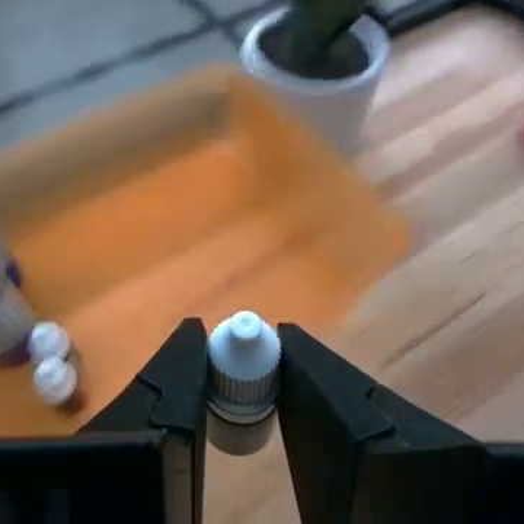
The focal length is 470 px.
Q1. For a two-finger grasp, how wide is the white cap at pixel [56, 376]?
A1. ~2.0cm

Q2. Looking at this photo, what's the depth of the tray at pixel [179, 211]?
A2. ~33.5cm

